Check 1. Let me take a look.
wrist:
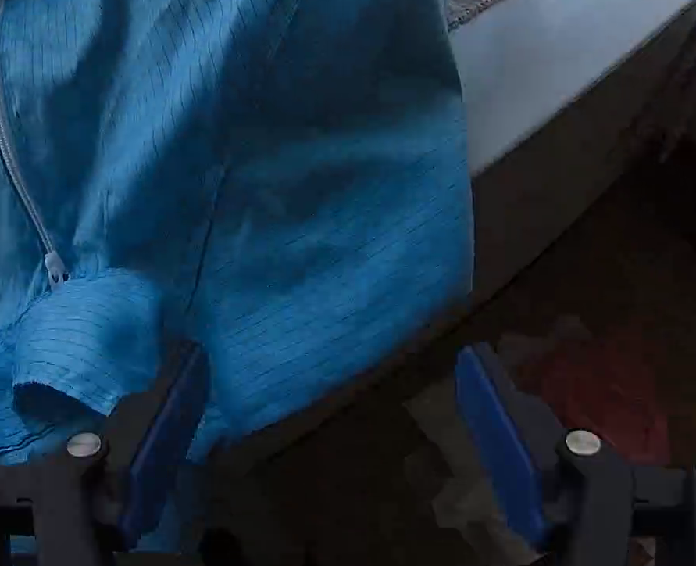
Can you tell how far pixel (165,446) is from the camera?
8.4 centimeters
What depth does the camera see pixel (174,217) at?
16.7 centimeters
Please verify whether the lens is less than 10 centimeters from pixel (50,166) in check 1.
No
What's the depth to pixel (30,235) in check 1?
17.4 centimeters
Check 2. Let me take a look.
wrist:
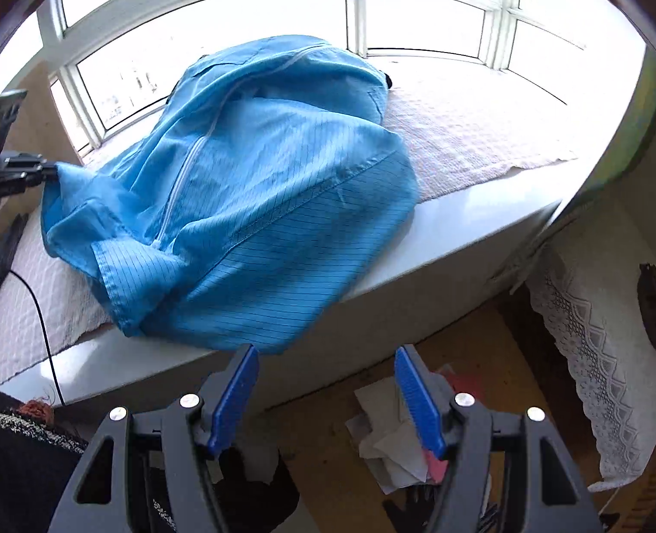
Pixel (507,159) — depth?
32.3 centimeters
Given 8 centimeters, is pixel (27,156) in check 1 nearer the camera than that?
No
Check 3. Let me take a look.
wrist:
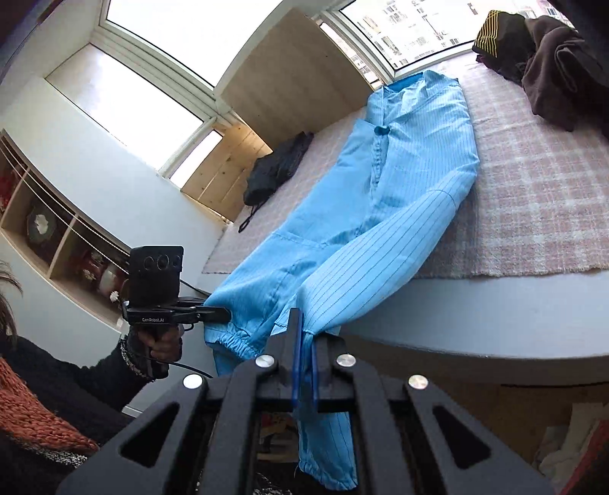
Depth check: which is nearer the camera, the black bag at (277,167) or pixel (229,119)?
The black bag at (277,167)
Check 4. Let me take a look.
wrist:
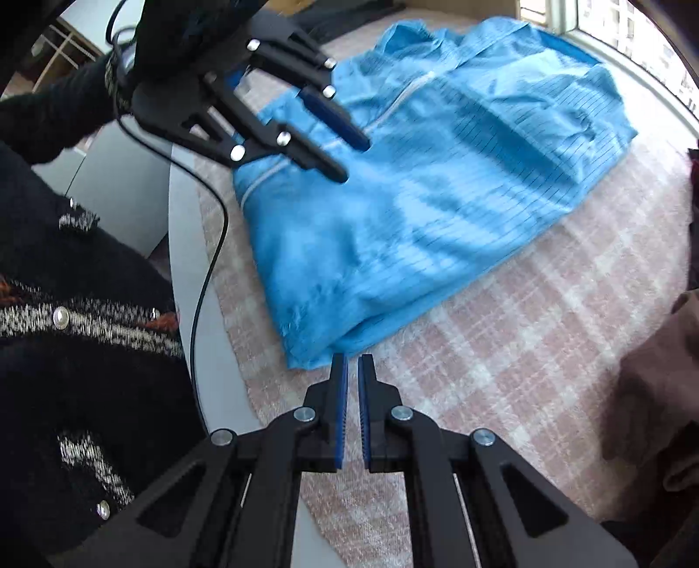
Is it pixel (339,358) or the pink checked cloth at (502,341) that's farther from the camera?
The pink checked cloth at (502,341)
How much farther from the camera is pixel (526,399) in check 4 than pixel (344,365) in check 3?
4.7 centimeters
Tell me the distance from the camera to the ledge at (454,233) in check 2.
24.9 centimeters
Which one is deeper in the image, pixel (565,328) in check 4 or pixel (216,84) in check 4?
Pixel (565,328) in check 4
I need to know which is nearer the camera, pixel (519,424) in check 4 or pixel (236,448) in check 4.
Pixel (236,448) in check 4
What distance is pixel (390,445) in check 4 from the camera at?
6.7 centimeters
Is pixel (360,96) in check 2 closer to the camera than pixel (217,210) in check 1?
No
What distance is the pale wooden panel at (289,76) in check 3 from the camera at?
61.3 centimeters
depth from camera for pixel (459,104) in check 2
43.4 centimeters
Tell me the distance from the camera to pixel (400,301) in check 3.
20.8 centimeters
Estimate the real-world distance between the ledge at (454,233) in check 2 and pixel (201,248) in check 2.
23.2 centimeters
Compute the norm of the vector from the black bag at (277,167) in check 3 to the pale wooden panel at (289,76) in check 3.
32.8 centimeters
